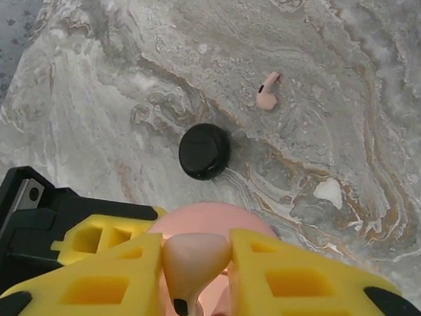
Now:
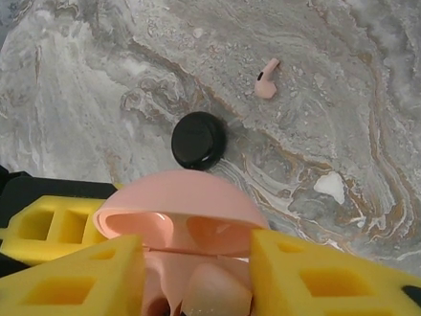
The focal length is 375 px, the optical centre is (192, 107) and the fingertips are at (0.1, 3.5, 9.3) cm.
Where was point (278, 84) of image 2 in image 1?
[278, 96]
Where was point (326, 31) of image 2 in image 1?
[322, 45]
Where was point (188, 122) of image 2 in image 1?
[195, 133]
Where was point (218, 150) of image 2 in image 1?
[223, 160]
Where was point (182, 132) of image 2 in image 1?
[188, 143]
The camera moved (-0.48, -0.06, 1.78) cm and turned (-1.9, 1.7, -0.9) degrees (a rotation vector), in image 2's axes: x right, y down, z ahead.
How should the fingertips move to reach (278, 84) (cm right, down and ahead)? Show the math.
In image 1: (278, 96)
Lens distortion: small
With the camera's turn undone = (278, 96) rotated by (1.9, -1.7, 0.9) degrees = (267, 85)
Disparity in x = 267 - 278 = -11 px
Pixels from centre = 267 - 192 = 75 px
Depth = (focal length * move right - pixels from centre * move ahead) / disparity = (375 * (-0.48) - 75 * 1.78) / (-11) = (-180 - 133.5) / (-11) = -313.5 / (-11) = 28.5 cm
Right of the camera = (x - centre x) * depth / focal length = (278 - 192) * 28.5 / 375 = 6.5 cm
Down from the camera = (y - centre y) * depth / focal length = (84 - 107) * 28.5 / 375 = -1.7 cm
Offset = (right, down, depth) - fingertips = (6.5, -1.7, 28.5) - (0.1, 3.5, 9.3) = (6.4, -5.2, 19.2) cm
Between the fingers? no
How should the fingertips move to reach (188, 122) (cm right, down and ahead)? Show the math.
In image 1: (195, 133)
Lens distortion: small
With the camera's turn undone = (195, 133) rotated by (1.9, -1.7, 0.9) degrees = (184, 120)
Disparity in x = 184 - 188 = -4 px, too small to triangulate
Depth ≈ 30.9 cm
Right of the camera = (x - centre x) * depth / focal length = (188 - 192) * 30.9 / 375 = -0.3 cm
Down from the camera = (y - centre y) * depth / focal length = (122 - 107) * 30.9 / 375 = 1.2 cm
Offset = (right, down, depth) - fingertips = (-0.3, 1.2, 30.9) - (0.1, 3.5, 9.3) = (-0.4, -2.3, 21.6) cm
Between the fingers? no
